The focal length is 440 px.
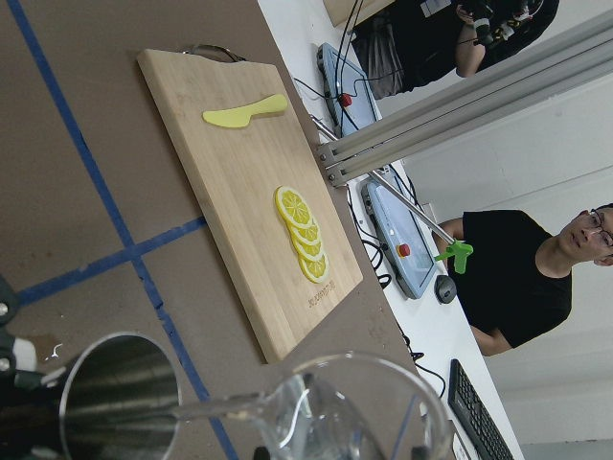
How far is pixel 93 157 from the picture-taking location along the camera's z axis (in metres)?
0.357

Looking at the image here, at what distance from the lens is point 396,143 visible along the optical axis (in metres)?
0.612

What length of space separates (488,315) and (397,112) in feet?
4.085

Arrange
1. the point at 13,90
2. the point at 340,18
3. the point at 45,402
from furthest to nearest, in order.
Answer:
the point at 340,18 > the point at 13,90 > the point at 45,402

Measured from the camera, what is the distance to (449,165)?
248.1cm

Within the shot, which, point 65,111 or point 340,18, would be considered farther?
point 340,18

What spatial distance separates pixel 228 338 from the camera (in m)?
0.416

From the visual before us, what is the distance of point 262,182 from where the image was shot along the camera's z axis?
50.8 cm

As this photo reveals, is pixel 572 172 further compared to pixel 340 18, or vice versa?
pixel 572 172

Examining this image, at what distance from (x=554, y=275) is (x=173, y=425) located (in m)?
1.680

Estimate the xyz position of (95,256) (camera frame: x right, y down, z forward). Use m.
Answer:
(-0.159, 0.021, 0.332)

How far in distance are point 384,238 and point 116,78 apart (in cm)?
71.5

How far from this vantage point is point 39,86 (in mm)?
338

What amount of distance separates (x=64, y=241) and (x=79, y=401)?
190 millimetres

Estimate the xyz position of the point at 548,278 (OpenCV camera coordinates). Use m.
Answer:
(0.852, 0.176, 1.566)

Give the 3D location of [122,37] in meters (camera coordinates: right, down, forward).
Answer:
(-0.178, -0.183, 0.424)

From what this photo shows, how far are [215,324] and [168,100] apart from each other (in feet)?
0.713

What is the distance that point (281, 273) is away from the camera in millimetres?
483

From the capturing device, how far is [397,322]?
98.0 centimetres

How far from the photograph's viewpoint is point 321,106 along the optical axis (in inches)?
38.91

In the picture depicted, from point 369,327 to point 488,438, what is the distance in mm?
760

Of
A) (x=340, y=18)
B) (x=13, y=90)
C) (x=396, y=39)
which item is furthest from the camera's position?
(x=396, y=39)
